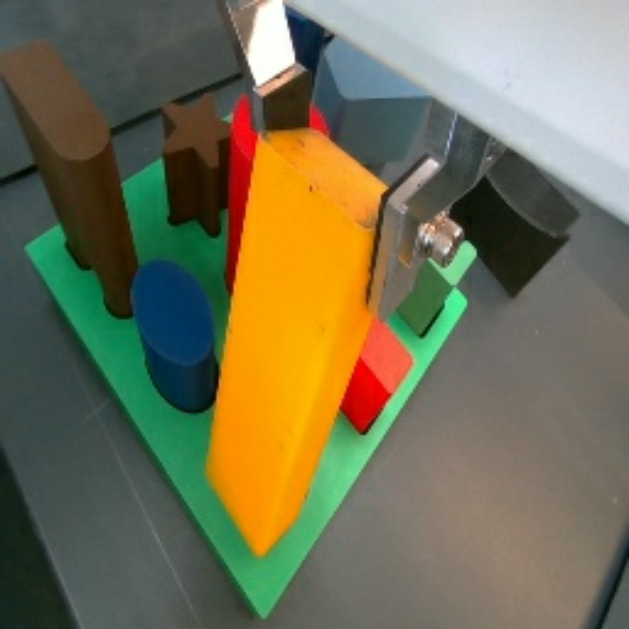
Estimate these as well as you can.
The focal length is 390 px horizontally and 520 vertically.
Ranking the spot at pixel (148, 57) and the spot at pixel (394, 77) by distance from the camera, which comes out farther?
The spot at pixel (148, 57)
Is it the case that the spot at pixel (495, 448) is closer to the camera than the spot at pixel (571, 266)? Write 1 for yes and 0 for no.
1
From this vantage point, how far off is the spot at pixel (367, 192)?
127 mm
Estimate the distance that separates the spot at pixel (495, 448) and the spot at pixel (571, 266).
216 mm
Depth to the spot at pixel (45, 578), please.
223 mm
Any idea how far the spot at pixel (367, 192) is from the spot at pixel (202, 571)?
214 mm
